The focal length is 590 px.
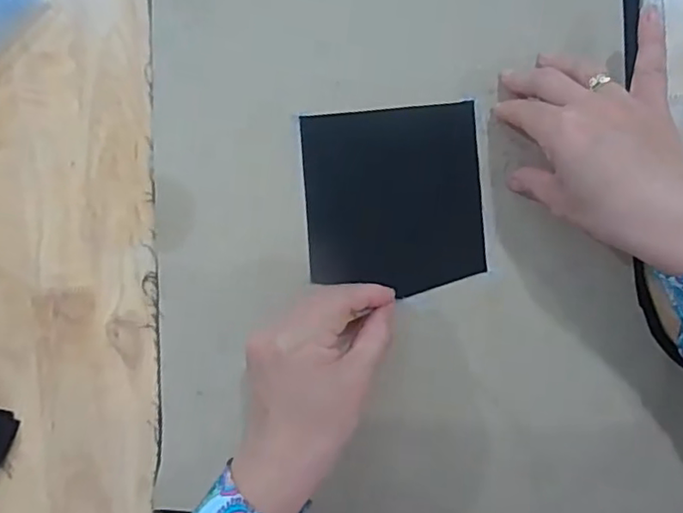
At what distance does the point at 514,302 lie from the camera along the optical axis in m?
0.37

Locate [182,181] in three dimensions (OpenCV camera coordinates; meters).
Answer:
(-0.105, -0.051, 0.416)

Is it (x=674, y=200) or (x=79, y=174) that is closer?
(x=674, y=200)

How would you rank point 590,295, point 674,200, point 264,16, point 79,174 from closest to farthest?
point 674,200 → point 590,295 → point 264,16 → point 79,174

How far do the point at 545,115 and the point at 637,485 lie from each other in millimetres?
239

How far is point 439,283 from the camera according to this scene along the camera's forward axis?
380 millimetres

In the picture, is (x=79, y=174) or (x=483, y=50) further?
(x=79, y=174)

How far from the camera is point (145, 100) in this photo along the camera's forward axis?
1.381 ft

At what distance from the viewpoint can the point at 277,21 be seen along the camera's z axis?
0.39m

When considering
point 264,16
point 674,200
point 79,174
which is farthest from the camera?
point 79,174

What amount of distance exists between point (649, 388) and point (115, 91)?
1.331ft

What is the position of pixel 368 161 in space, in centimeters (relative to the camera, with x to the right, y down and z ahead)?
(2.0, -6.3, 38.9)

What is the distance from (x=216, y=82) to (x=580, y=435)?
33.0 cm

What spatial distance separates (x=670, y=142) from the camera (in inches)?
10.74

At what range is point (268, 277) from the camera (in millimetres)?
403

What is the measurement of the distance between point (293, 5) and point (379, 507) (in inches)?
13.30

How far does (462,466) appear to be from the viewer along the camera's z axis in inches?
15.06

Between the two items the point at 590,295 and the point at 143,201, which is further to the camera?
the point at 143,201

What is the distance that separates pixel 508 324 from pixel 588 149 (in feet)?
0.44

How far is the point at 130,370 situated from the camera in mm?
441

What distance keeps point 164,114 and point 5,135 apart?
12.1 cm

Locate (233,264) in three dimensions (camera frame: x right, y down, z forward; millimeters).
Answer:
(-70, 5, 410)

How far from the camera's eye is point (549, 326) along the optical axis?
1.182ft
